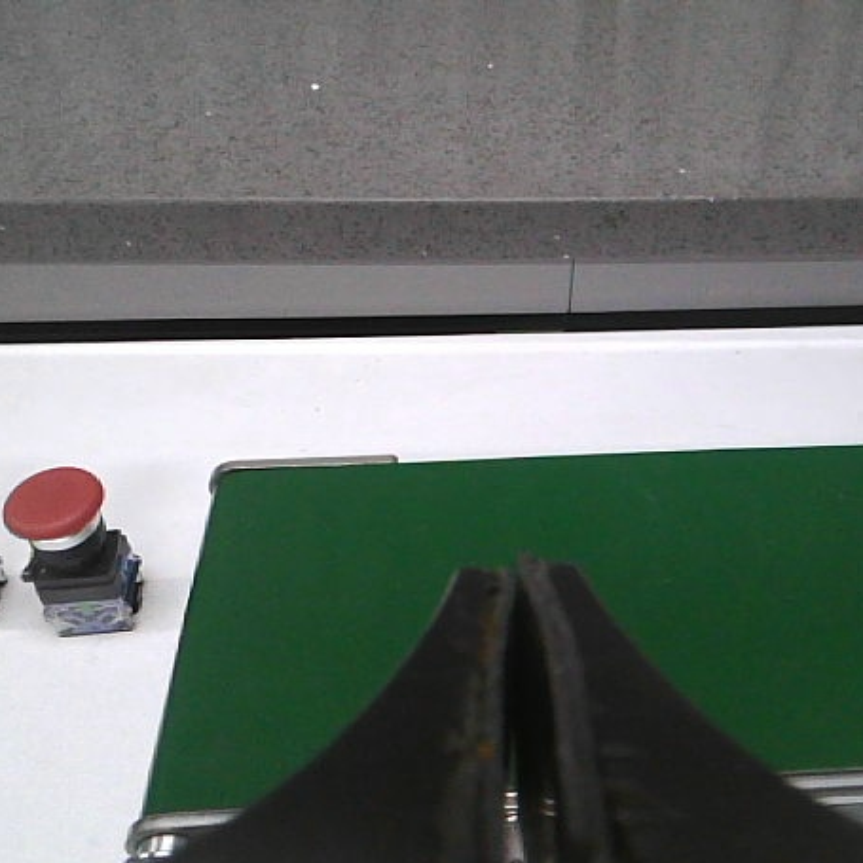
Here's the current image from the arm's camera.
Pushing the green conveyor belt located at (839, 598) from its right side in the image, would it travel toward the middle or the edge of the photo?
the middle
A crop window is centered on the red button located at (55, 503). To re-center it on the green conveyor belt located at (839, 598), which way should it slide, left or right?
right
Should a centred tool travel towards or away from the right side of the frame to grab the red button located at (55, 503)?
away from
